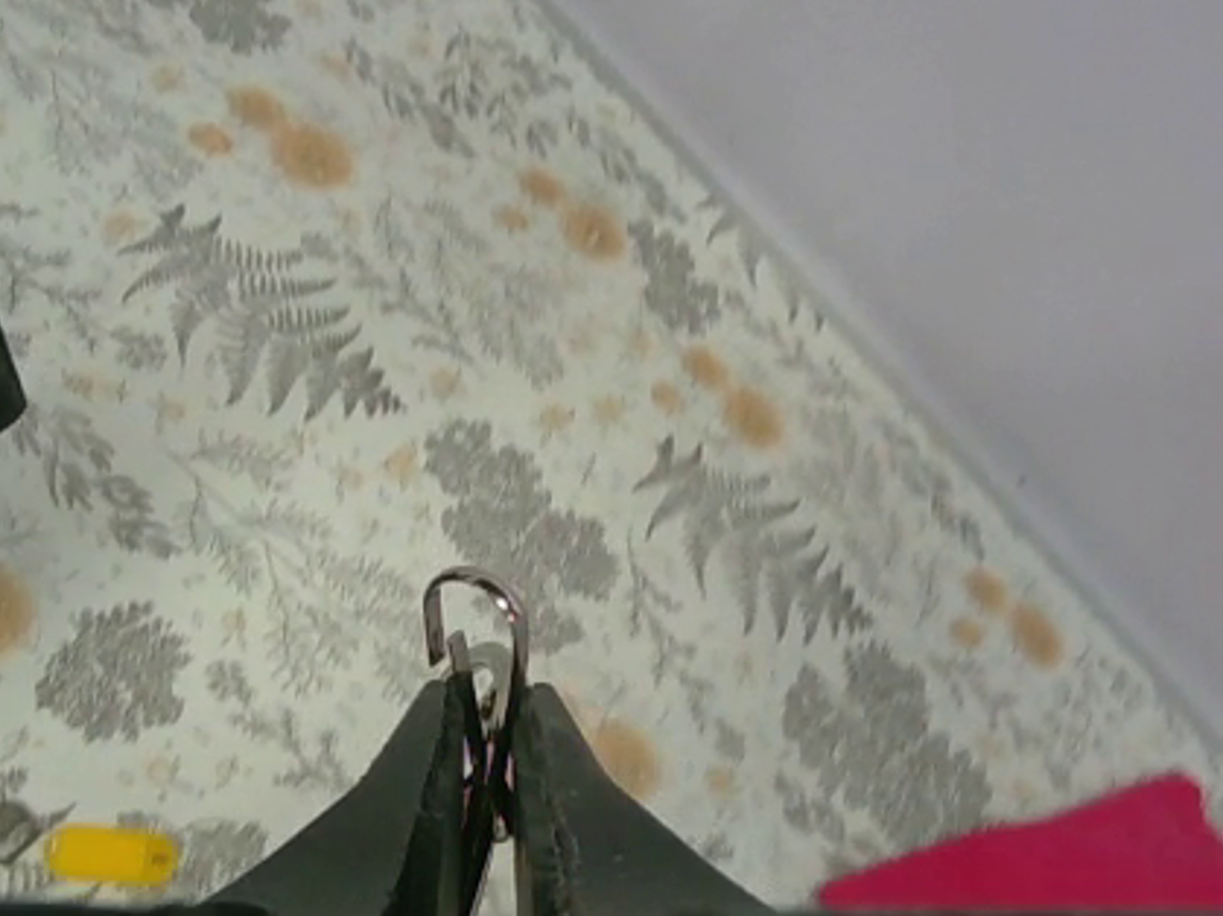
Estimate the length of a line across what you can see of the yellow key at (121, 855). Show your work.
Real span ≈ 4.7 cm
Endpoints: (48, 850), (176, 859)
Apparent span = sqrt((176 - 48)^2 + (859 - 850)^2) = 128 px
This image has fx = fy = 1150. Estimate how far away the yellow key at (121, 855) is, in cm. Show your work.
Distance from the camera = focal length * real span / apparent span = 1150 * 4.7 / 128 = 42.2 cm
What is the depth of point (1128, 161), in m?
0.60
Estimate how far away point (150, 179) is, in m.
0.58
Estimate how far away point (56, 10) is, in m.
0.60
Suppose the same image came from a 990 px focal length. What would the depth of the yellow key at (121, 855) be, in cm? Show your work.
Distance from the camera = focal length * real span / apparent span = 990 * 4.7 / 128 = 36.4 cm
